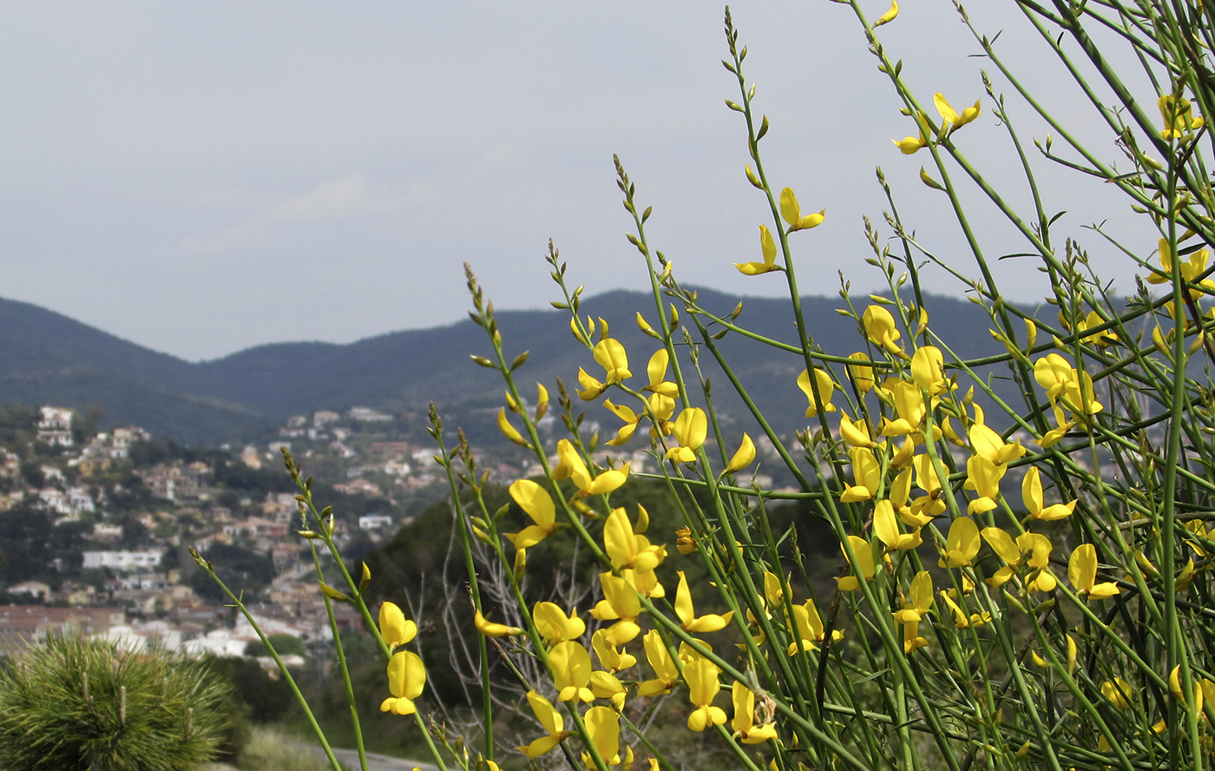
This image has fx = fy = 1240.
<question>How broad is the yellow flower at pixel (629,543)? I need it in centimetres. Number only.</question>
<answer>1.6</answer>
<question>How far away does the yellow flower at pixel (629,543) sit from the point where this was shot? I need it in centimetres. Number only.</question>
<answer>42.5</answer>
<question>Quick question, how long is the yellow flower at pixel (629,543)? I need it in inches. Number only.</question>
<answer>0.9</answer>
